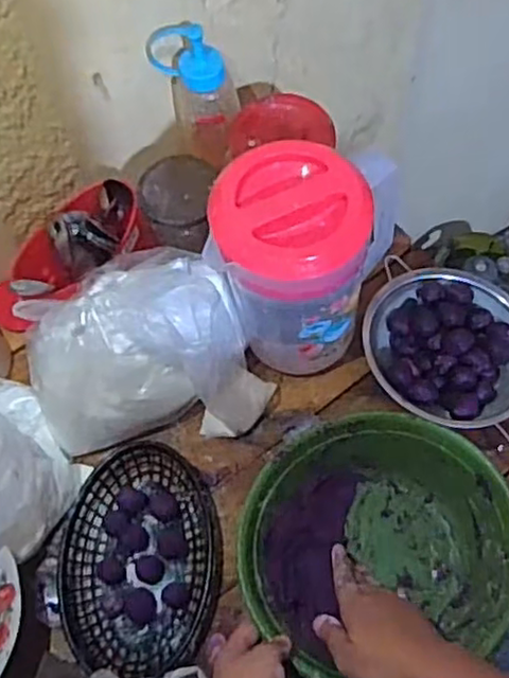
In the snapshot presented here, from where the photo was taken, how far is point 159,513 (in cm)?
69.2

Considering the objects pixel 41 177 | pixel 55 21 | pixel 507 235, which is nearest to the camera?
pixel 55 21

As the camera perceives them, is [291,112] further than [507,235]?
No

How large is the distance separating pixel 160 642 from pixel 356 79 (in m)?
0.730

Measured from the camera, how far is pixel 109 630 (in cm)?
64.8

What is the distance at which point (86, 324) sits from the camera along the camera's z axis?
648 mm

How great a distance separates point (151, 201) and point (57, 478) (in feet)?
0.920

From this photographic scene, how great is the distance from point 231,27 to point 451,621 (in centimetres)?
62.8

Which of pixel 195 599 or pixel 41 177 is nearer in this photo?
pixel 195 599

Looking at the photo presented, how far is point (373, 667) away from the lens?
0.504m

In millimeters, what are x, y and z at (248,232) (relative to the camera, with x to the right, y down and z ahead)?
(-2, -80, 557)

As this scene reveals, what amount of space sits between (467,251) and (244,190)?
989mm

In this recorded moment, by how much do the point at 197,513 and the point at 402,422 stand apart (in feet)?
0.719

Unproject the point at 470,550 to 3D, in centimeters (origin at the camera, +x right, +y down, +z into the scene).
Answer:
(20.7, 20.3, 64.1)

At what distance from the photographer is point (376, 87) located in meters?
0.999

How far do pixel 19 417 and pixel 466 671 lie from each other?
491 mm

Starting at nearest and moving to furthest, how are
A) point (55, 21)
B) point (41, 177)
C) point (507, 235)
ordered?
point (55, 21) → point (41, 177) → point (507, 235)

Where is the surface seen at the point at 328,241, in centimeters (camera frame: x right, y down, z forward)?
(6.1, -7.6, 56.6)

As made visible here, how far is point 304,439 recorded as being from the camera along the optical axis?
2.078 feet

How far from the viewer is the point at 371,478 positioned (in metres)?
0.687

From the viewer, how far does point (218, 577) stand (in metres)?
0.668

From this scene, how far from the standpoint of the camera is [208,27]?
0.744 m
